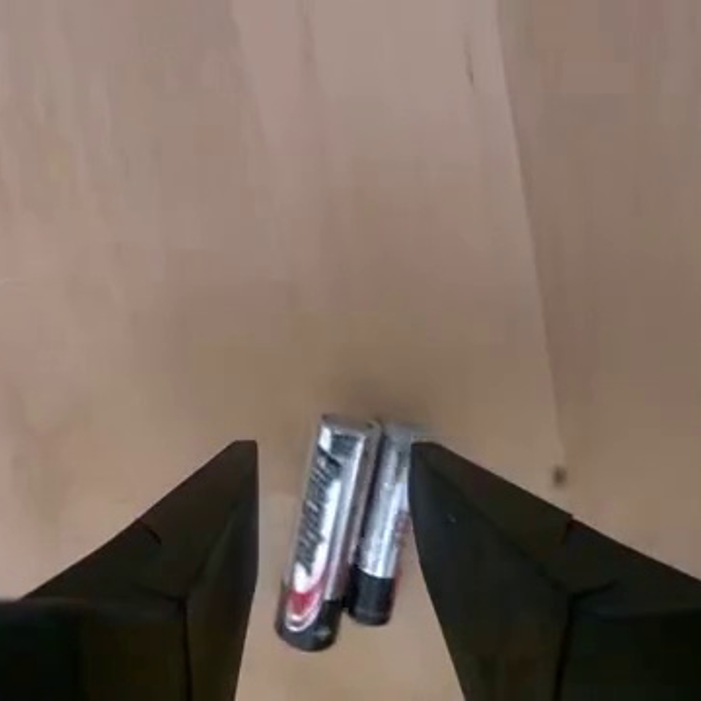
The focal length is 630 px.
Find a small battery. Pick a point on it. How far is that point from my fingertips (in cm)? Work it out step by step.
Where the fingertips would meet: pixel (350, 468), depth ≈ 11.0 cm
Small battery: pixel (345, 446), depth ≈ 12.1 cm
Forward = object depth − fingertip depth = 12.1 − 11.0 = 1.1 cm
Right of the fingertips ≈ 0.0 cm
Down from the fingertips ≈ -0.2 cm
Distance = √(forward² + right² + down²) = √(1.1² + 0.0² + (-0.2)²) = 1.1 cm
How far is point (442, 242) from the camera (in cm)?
12.7
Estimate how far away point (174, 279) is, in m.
0.14
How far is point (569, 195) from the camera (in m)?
0.12
